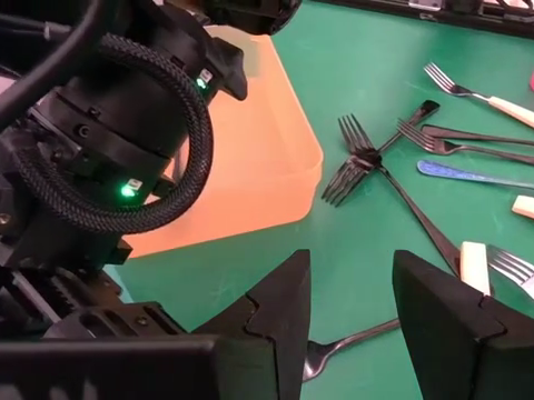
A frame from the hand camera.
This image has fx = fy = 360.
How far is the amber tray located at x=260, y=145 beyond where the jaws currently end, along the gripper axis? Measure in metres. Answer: About 0.28 m
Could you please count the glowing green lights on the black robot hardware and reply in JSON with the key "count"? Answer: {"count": 2}
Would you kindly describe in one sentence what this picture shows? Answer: A black robotic gripper reaches over a green surface scattered with forks and other cutlery, with an orange container and more robot hardware nearby.
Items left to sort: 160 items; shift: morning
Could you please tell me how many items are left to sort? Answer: There are 160 items left to sort.
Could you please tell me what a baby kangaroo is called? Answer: A joey
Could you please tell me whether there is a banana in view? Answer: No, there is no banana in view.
